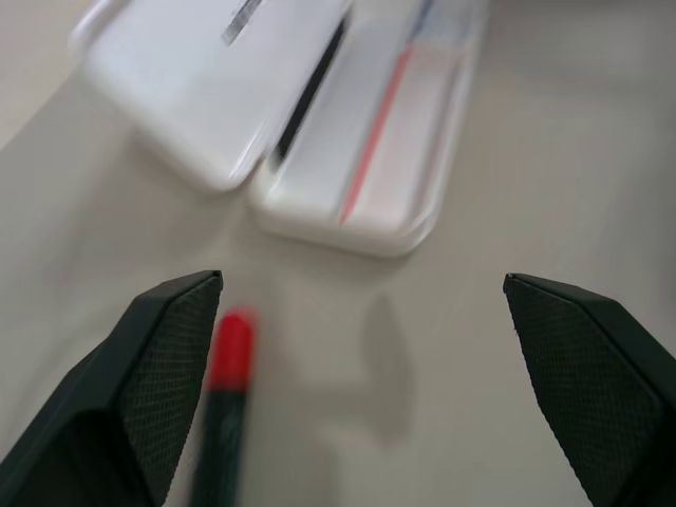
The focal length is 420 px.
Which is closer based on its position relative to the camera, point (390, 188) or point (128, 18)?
point (128, 18)

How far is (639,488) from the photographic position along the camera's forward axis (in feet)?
0.20

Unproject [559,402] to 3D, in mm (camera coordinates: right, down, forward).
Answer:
(42, 28, 78)

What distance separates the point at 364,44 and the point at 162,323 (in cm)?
24.1

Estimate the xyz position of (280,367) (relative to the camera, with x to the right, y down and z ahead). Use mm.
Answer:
(-22, 44, 164)

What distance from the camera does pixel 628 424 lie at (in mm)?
61

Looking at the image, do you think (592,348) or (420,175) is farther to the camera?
(420,175)

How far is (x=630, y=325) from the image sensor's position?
0.226 feet

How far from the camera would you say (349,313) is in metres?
0.17

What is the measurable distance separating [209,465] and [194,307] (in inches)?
3.59

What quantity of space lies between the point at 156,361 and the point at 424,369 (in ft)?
0.36

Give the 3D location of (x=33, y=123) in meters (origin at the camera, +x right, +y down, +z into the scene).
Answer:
(-0.203, -0.088, 0.275)

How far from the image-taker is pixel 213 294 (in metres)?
0.10

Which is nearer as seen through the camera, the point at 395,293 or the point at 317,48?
the point at 395,293

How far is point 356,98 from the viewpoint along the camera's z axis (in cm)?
23.6

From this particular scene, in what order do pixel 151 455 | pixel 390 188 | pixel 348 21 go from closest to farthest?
pixel 151 455, pixel 390 188, pixel 348 21

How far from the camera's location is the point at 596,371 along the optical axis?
0.07 meters

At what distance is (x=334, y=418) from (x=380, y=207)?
95 mm

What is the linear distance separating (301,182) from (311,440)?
118 mm

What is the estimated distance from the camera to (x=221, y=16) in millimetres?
185

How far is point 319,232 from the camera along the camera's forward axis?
7.58 inches

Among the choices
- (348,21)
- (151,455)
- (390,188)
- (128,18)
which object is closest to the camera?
(151,455)
